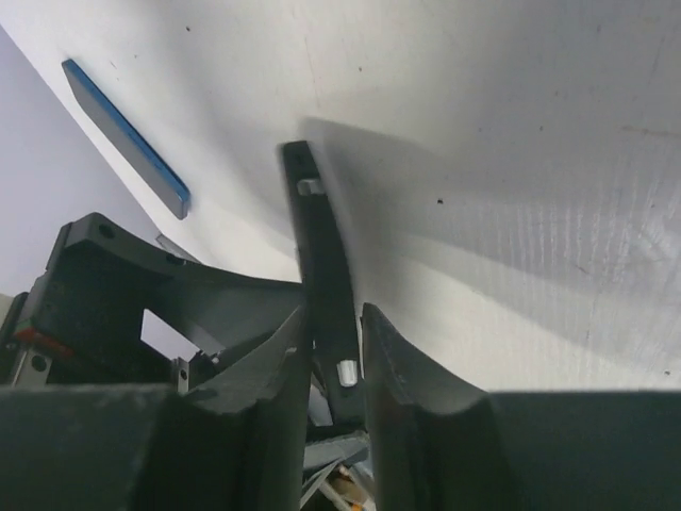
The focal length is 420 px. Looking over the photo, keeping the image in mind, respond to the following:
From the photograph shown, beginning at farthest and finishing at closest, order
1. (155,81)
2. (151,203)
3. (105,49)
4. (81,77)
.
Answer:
1. (151,203)
2. (81,77)
3. (105,49)
4. (155,81)

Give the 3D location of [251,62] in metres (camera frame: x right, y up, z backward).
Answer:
(-0.034, 0.074, -0.154)

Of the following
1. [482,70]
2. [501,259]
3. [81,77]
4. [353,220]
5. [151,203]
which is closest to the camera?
[482,70]

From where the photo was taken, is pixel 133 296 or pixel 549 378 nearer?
pixel 549 378

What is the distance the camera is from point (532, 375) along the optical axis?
0.164m

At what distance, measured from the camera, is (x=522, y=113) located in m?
0.093

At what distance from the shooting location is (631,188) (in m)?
0.087

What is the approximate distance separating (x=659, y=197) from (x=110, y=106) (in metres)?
0.366

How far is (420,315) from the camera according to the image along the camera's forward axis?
19.8cm

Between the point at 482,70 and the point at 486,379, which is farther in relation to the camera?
the point at 486,379

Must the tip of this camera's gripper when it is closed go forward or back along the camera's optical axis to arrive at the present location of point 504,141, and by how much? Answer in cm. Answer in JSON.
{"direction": "back", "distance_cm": 4.8}

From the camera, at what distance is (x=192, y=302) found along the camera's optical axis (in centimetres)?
20.3

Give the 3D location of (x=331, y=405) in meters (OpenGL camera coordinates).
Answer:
(-0.004, -0.054, -0.155)

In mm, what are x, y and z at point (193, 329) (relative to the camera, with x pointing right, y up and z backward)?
(-77, -36, -215)

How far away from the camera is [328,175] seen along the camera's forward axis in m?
0.171

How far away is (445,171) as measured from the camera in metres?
0.122

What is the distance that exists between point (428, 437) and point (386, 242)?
0.133 meters

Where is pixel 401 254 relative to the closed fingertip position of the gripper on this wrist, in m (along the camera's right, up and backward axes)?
(0.026, 0.020, -0.023)

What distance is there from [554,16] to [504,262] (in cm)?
7.3

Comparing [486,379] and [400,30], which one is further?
[486,379]

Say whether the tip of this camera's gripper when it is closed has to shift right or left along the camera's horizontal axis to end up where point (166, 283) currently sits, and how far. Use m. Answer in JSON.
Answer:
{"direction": "left", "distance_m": 0.079}

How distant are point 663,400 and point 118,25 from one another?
26.9 centimetres

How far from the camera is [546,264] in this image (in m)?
0.119

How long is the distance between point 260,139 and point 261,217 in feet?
0.254

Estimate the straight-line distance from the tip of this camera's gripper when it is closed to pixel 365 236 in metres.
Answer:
0.046

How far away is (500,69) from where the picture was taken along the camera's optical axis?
0.294ft

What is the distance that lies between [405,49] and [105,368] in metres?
0.156
